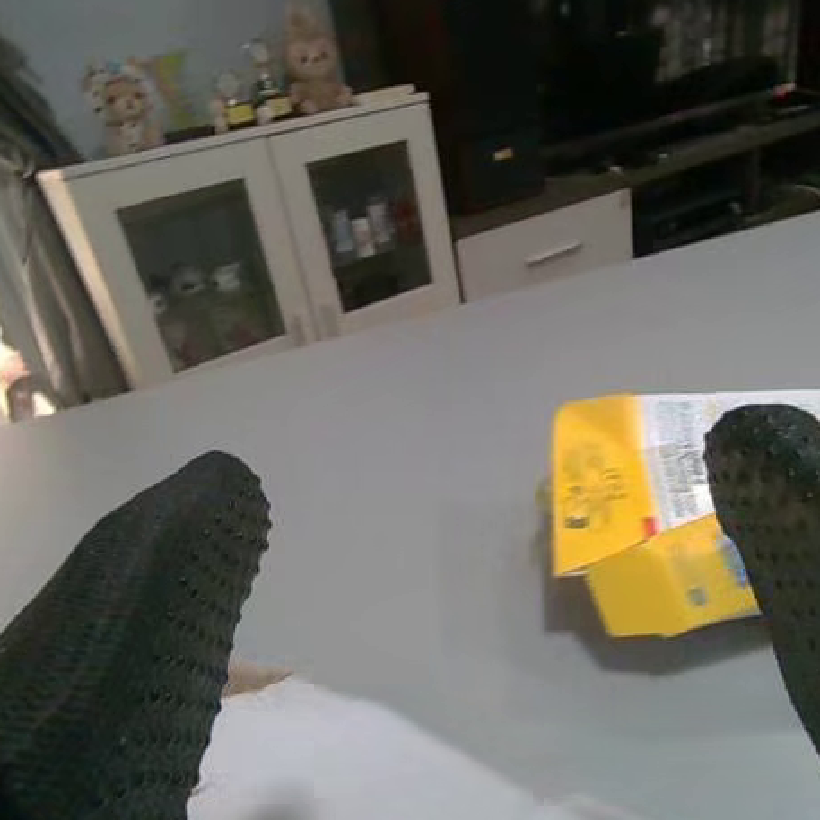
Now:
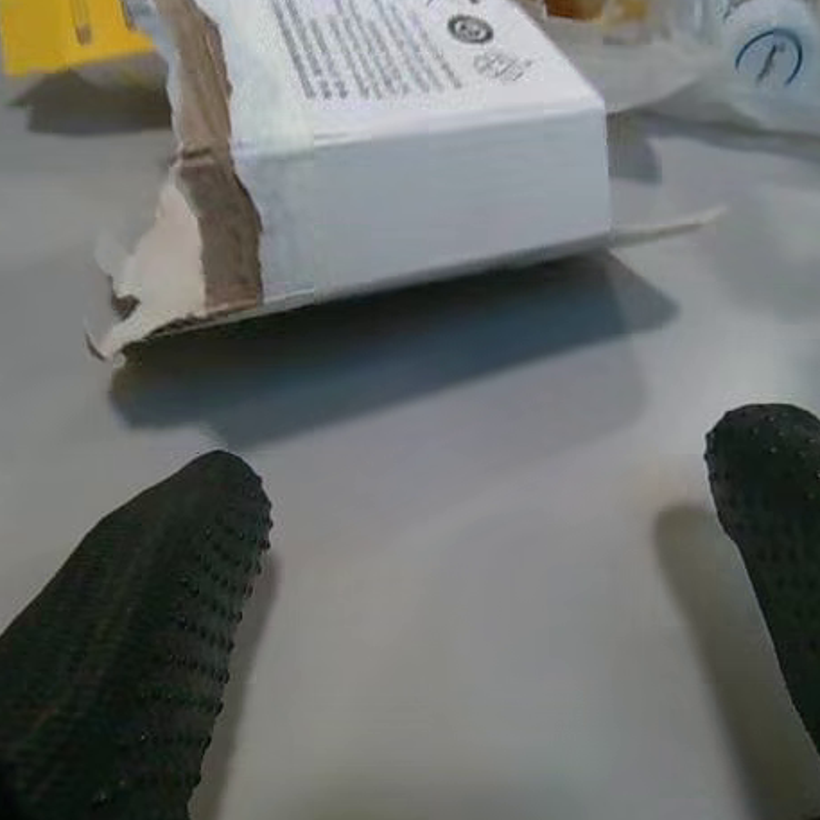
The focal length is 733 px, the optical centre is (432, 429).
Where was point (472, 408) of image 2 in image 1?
out of view
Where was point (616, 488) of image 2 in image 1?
out of view
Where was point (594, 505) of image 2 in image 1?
out of view
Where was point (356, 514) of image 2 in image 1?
out of view
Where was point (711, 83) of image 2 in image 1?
out of view
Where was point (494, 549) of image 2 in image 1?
out of view
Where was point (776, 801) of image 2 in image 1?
out of view
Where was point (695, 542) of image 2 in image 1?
out of view
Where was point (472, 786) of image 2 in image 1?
out of view
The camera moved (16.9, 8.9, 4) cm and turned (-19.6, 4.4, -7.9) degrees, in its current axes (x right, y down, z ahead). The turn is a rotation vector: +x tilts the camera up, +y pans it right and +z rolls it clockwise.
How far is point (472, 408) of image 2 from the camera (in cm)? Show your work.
Match in image 1: out of view, so can't triangulate
Depth ≈ 14.2 cm
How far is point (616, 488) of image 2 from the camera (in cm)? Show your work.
Match in image 1: out of view, so can't triangulate
Depth ≈ 12.7 cm
